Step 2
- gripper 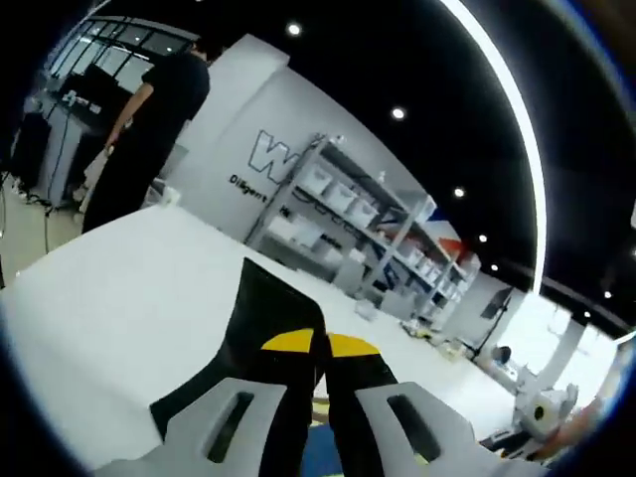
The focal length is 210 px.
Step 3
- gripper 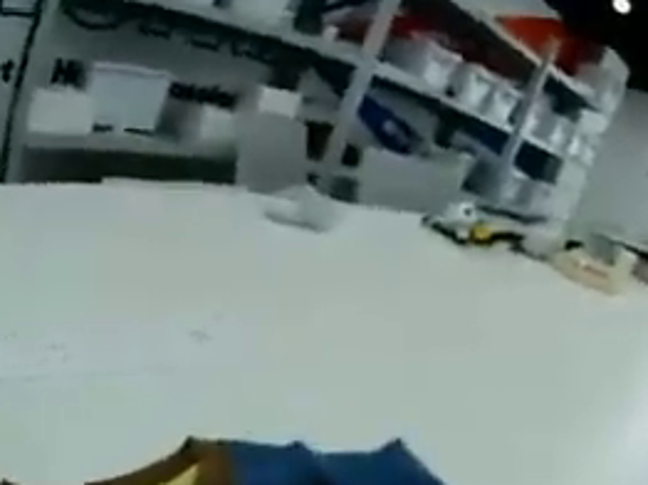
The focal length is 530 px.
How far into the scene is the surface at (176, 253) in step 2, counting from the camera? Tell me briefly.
0.46 m, roughly.
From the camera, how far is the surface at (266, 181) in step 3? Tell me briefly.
The depth is 2.20 m.
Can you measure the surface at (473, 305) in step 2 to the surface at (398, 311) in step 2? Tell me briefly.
Around 4.59 m, point to point.
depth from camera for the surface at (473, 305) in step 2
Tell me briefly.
4.35 m or so.
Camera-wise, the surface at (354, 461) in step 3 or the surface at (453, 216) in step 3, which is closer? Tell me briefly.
Pretty sure it's the surface at (354, 461) in step 3.
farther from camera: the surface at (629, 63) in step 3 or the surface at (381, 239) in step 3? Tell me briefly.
The surface at (629, 63) in step 3 is farther.
